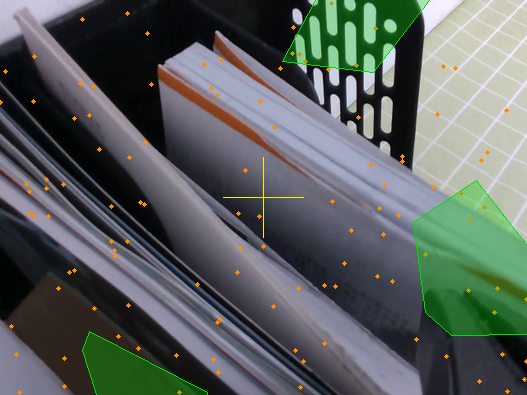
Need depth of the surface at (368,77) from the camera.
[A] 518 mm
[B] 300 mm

B

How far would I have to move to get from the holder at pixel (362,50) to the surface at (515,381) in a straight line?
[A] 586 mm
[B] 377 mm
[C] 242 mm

C

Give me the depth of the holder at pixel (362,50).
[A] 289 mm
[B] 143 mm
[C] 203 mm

A

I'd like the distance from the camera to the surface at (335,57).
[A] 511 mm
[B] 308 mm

B

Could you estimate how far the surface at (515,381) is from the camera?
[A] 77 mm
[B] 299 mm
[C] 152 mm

A

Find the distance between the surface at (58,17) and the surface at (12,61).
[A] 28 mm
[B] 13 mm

A

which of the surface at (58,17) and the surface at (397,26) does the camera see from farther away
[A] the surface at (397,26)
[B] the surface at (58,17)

A

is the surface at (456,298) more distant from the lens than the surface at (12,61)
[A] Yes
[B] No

B

